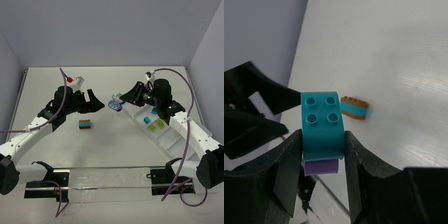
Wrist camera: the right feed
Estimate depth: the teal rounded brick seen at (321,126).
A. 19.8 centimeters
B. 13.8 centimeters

B. 13.8 centimeters

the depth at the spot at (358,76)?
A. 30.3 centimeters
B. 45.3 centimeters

B. 45.3 centimeters

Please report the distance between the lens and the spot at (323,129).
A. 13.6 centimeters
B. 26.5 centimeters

A. 13.6 centimeters

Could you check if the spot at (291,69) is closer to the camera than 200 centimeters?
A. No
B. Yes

B. Yes

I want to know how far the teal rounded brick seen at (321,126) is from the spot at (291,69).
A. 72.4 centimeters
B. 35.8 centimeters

A. 72.4 centimeters

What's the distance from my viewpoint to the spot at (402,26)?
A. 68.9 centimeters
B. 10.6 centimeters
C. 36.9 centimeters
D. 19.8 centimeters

C. 36.9 centimeters

